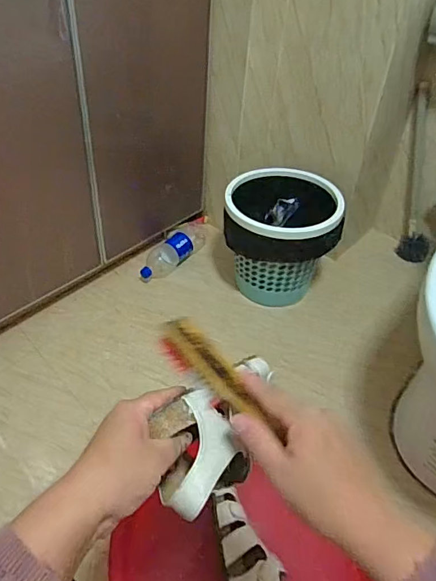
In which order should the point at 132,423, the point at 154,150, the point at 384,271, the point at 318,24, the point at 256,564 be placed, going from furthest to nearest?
the point at 384,271
the point at 154,150
the point at 318,24
the point at 256,564
the point at 132,423

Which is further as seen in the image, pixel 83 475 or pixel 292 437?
pixel 292 437

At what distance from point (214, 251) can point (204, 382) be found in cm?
84.8

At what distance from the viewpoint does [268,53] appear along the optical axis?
102.0 cm

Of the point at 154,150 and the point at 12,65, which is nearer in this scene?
the point at 12,65

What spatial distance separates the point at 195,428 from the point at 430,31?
94.1cm

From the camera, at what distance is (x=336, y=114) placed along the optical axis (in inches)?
40.47

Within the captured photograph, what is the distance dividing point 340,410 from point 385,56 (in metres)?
0.723

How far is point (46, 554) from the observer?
295 millimetres

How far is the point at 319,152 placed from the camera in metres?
1.109

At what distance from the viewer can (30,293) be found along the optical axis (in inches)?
40.33

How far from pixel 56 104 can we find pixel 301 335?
29.86 inches

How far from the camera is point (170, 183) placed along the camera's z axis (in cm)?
118.3

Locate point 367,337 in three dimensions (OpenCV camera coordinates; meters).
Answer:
(0.340, 0.097, 1.093)

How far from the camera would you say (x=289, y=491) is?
0.349m

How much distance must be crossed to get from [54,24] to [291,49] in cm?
56.9

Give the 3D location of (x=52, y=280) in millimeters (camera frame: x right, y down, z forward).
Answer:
(-413, -29, 1043)

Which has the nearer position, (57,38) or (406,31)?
(57,38)

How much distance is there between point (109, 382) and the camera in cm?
98.9

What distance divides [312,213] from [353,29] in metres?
0.421

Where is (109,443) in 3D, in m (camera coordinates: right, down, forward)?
(-0.085, 0.113, 0.344)

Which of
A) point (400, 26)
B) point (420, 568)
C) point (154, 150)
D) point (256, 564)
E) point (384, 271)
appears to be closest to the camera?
point (420, 568)

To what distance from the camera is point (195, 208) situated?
127.1 centimetres
